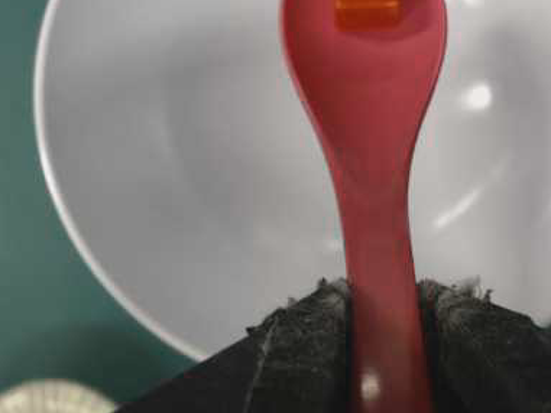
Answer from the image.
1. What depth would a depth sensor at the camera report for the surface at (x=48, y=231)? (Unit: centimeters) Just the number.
29.7
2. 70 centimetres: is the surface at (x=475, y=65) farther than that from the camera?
no
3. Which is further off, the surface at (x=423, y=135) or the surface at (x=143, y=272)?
surface at (x=423, y=135)
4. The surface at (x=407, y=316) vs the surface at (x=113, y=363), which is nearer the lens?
surface at (x=407, y=316)
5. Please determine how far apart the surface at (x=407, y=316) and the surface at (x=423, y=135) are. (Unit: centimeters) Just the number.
13.7
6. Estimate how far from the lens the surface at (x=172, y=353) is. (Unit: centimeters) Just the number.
28.4
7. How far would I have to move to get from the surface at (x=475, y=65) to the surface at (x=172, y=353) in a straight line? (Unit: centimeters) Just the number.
12.4
